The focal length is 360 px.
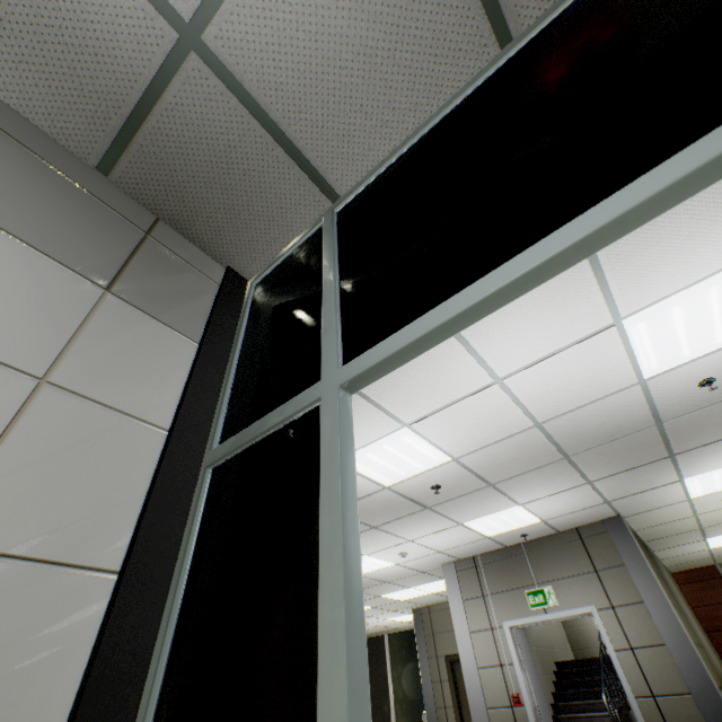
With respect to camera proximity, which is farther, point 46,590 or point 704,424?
point 704,424

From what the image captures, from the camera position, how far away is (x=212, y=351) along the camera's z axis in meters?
1.78

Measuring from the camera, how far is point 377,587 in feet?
28.2

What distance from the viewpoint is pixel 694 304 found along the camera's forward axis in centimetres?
272

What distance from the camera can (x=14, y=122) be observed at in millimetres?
1572

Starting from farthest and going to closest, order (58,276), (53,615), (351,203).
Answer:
(351,203) → (58,276) → (53,615)

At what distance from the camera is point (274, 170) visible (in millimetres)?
1859

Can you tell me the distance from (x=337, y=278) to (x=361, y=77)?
3.00ft

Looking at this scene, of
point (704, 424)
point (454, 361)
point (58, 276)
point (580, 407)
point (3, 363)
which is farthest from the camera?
point (704, 424)

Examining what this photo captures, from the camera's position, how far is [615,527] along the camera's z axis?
5953 mm

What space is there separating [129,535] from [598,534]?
23.7ft

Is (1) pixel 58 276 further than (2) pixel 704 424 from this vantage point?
No

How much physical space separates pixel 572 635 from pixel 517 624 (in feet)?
20.6

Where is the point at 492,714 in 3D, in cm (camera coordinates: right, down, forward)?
(211, 567, 579)

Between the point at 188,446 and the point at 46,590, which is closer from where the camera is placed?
the point at 46,590

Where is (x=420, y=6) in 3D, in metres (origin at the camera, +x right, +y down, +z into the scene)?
(0.24, -1.43, 1.45)

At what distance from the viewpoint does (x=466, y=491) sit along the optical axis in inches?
194

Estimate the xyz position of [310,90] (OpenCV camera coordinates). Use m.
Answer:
(-0.23, -1.22, 1.63)

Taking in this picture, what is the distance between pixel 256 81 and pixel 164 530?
185 cm

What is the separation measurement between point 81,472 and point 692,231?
3385mm

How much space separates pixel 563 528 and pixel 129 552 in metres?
7.16

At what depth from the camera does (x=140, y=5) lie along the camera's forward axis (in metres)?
1.40

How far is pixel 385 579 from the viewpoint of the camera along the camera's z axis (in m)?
8.10
